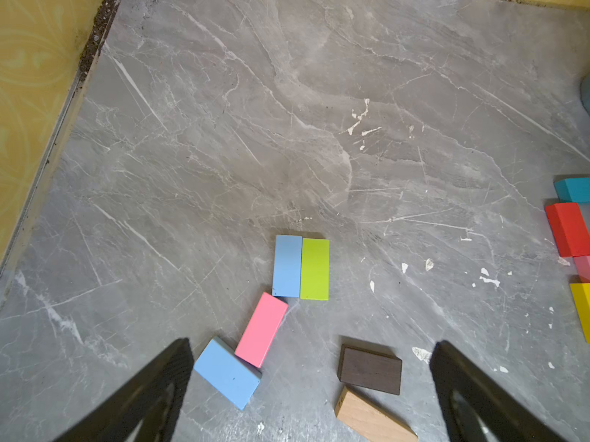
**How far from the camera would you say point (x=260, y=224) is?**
About 11.5 inches

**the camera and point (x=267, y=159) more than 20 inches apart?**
No

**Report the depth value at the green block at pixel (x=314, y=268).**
About 10.4 inches

